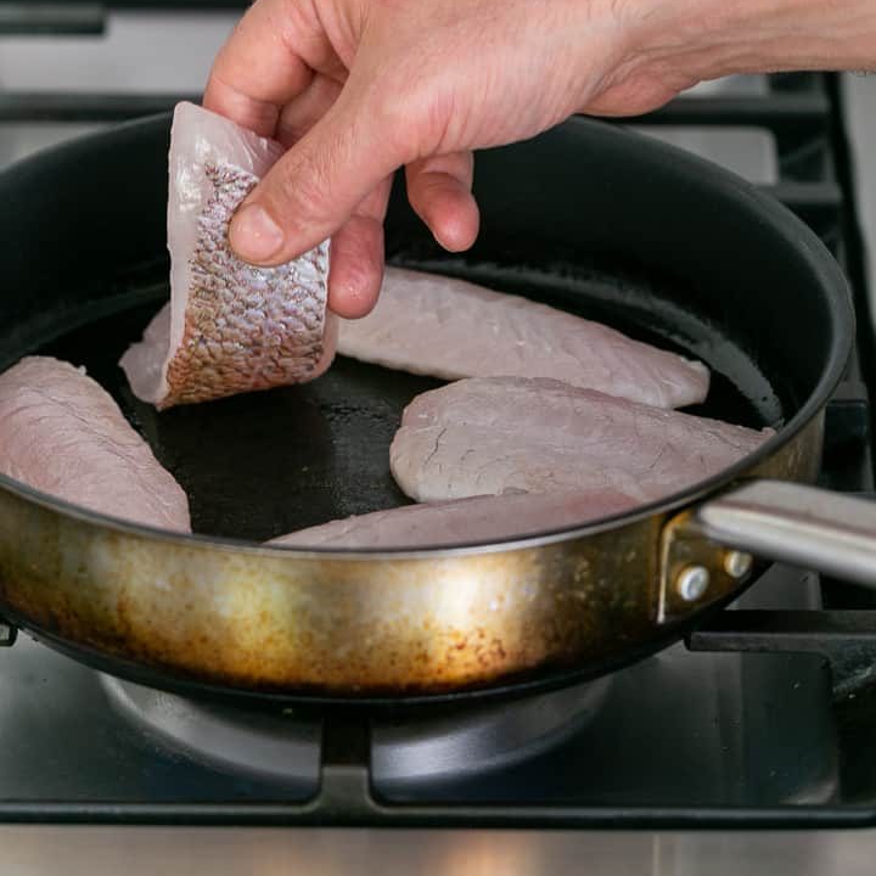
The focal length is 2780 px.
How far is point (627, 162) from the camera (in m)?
0.950
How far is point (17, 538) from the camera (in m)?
0.745
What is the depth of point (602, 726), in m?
0.810
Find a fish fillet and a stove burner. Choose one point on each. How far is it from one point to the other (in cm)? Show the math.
Fish fillet: at (554, 442), depth: about 87.8 cm
Stove burner: at (388, 741), depth: about 79.5 cm
Gap across the image: about 9.7 cm
Depth gap = 87.8 - 79.5 = 8.3 cm
Total distance = sqrt(gap across the image^2 + depth gap^2) = sqrt(9.7^2 + 8.3^2) = 12.8 cm
